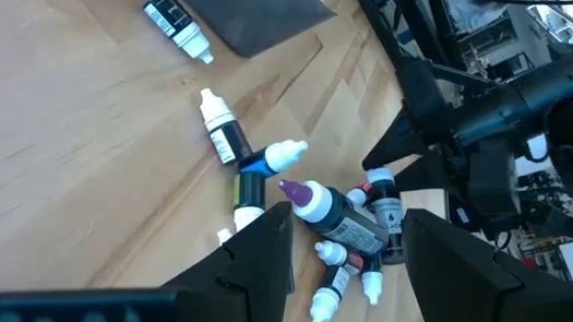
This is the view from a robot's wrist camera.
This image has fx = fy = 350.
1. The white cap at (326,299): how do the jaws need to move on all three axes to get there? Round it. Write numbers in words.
One centimetre to the left, eight centimetres down, six centimetres forward
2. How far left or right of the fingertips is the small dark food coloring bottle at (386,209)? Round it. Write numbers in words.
Four centimetres to the right
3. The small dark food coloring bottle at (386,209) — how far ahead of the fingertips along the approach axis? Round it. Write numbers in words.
Fourteen centimetres
